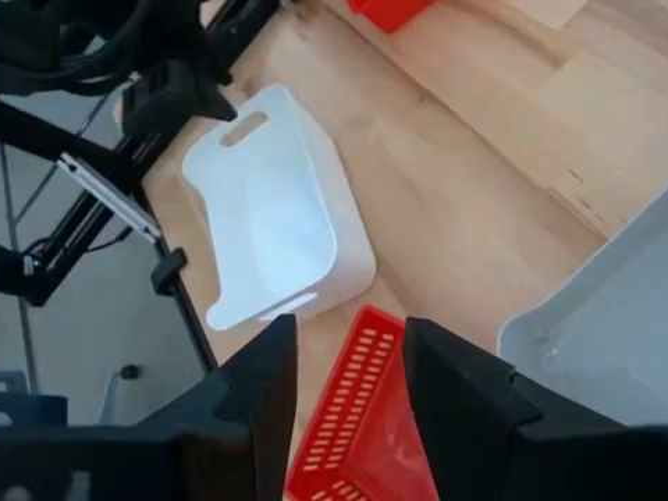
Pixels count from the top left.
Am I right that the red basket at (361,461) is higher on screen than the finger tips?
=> No.
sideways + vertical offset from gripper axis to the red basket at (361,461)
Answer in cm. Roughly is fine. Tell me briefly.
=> The gripper should go 3 centimeters right and 22 centimeters down.
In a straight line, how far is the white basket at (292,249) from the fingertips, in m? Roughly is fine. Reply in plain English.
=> Straight-line range from the fingertips to the white basket at (292,249): 0.34 meters.
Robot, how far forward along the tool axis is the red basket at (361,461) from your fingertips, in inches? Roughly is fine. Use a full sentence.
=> Counting only the direction the gripper points, the red basket at (361,461) is ahead of the jaw tips by 7 inches.
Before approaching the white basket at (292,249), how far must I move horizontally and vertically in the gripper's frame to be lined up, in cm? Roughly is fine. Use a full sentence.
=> It's 3 centimeters left and 10 centimeters down in the gripper's frame.
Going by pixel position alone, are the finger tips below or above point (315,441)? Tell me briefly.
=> The finger tips appear above point (315,441) in the image.
